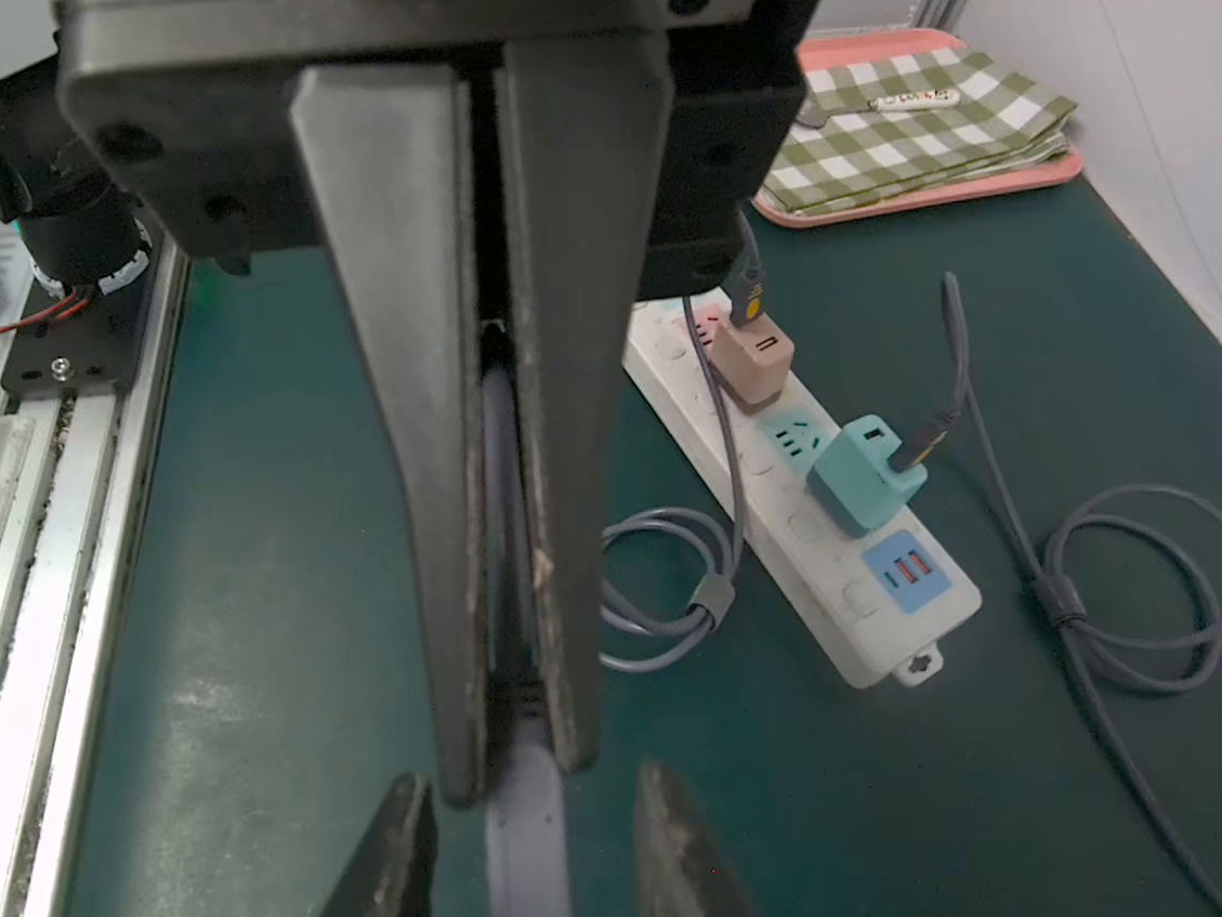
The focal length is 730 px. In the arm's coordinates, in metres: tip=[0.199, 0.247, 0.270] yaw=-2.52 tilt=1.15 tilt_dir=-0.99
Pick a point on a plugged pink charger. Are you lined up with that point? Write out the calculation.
Plugged pink charger: pixel (752, 362)
Going straight down, the gripper lands at: (530, 817)
Offset right in the image ≈ 0.136 m
Offset up in the image ≈ 0.243 m
Image right, in the arm's axes = (cos(yaw), sin(yaw)) = (cos(-2.52), sin(-2.52)) = (-0.813, -0.582)
Image up, in the arm's axes = (-sin(yaw), cos(yaw)) = (0.582, -0.813)
Move = offset right * image right + offset up * image up = 0.136 * (-0.813, -0.582) + 0.243 * (0.582, -0.813) = (0.031, -0.277) m
New position = tip + move = (0.199, 0.247) + (0.031, -0.277) = (0.230, -0.030) m
Distance to move = sqrt(0.031^2 + (-0.277)^2) = 0.279 m
Lined up (within 0.02 m)? 0.279 >= 0.02, so no
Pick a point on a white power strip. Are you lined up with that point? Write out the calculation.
White power strip: pixel (825, 561)
Going straight down, the gripper lands at: (530, 817)
Offset right in the image ≈ 0.176 m
Offset up in the image ≈ 0.160 m
Image right, in the arm's axes = (cos(yaw), sin(yaw)) = (cos(-2.52), sin(-2.52)) = (-0.813, -0.582)
Image up, in the arm's axes = (-sin(yaw), cos(yaw)) = (0.582, -0.813)
Move = offset right * image right + offset up * image up = 0.176 * (-0.813, -0.582) + 0.160 * (0.582, -0.813) = (-0.050, -0.233) m
New position = tip + move = (0.199, 0.247) + (-0.050, -0.233) = (0.149, 0.014) m
Distance to move = sqrt((-0.050)^2 + (-0.233)^2) = 0.238 m
Lined up (within 0.02 m)? 0.238 >= 0.02, so no
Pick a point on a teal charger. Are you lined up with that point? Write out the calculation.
Teal charger: pixel (862, 471)
Going straight down, the gripper lands at: (530, 817)
Offset right in the image ≈ 0.182 m
Offset up in the image ≈ 0.184 m
Image right, in the arm's axes = (cos(yaw), sin(yaw)) = (cos(-2.52), sin(-2.52)) = (-0.813, -0.582)
Image up, in the arm's axes = (-sin(yaw), cos(yaw)) = (0.582, -0.813)
Move = offset right * image right + offset up * image up = 0.182 * (-0.813, -0.582) + 0.184 * (0.582, -0.813) = (-0.041, -0.256) m
New position = tip + move = (0.199, 0.247) + (-0.041, -0.256) = (0.158, -0.009) m
Distance to move = sqrt((-0.041)^2 + (-0.256)^2) = 0.259 m
Lined up (within 0.02 m)? 0.259 >= 0.02, so no
